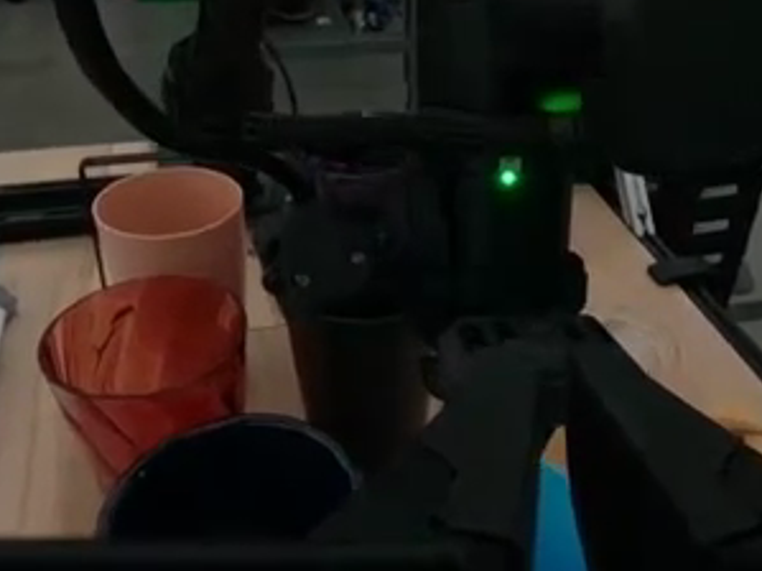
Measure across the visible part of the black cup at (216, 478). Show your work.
True span ~ 9.4 cm
Endpoints: (120, 480), (354, 476)
Apparent span = sqrt((354 - 120)**2 + (480 - 476)**2) = 234 px
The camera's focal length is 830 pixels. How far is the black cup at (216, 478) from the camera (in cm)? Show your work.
Depth = focal length * true span / apparent span = 830 * 9.4 / 234 = 33.3 cm
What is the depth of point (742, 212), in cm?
93.8
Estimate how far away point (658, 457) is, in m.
0.073
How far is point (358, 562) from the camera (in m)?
0.035
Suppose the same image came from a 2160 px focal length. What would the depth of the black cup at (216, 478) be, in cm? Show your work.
Depth = focal length * true span / apparent span = 2160 * 9.4 / 234 = 86.8 cm
